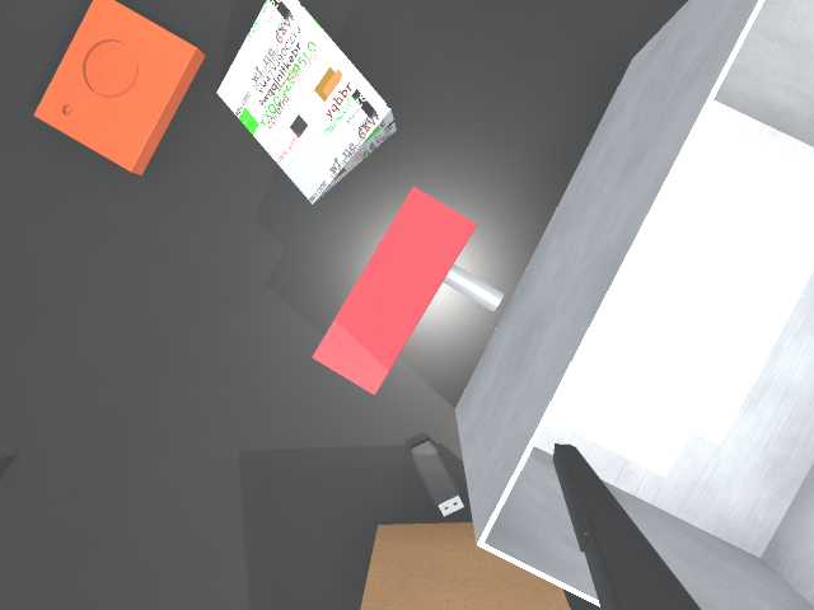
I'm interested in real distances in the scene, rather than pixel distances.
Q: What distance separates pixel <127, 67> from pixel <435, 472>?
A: 30.9 centimetres
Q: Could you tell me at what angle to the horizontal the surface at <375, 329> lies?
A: 0°
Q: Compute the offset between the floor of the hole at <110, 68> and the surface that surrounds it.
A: 0.3 centimetres
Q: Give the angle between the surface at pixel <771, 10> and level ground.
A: 90°
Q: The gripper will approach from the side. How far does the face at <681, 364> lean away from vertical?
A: 90°
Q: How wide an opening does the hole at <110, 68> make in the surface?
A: 3.5 centimetres
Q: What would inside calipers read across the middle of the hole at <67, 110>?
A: 0.6 centimetres
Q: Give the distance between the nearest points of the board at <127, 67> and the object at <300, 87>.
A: 1.7 centimetres
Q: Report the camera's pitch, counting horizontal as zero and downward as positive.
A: 86°
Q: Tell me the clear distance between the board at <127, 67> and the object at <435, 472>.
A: 23.9 centimetres
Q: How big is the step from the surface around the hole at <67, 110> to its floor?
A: 0.4 centimetres
